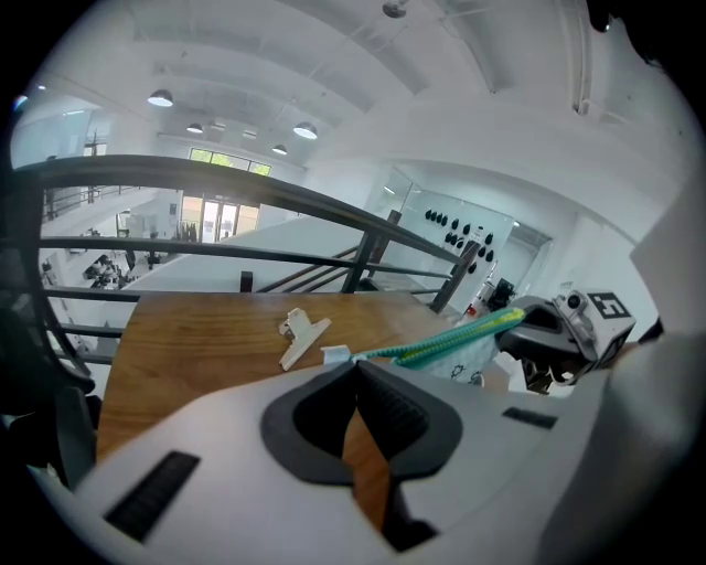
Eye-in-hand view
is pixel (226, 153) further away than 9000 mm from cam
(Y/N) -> N
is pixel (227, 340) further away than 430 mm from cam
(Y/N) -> N
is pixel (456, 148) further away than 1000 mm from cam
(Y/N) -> Y
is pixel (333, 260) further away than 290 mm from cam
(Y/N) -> Y
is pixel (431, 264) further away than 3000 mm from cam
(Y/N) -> Y
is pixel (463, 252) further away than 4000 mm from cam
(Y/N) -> N
